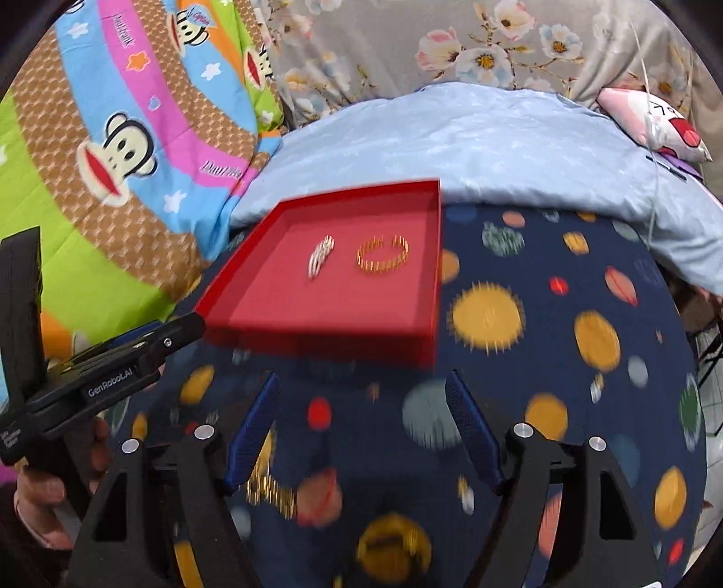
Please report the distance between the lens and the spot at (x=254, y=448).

The depth is 7.9 cm.

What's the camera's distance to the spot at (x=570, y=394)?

Depth: 15.9 cm.

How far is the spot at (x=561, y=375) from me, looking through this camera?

Approximately 17.1 cm.

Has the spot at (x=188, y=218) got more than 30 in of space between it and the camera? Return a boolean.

false

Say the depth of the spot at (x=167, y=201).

It's 44.7 cm away.

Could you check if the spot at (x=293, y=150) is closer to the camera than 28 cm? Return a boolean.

false

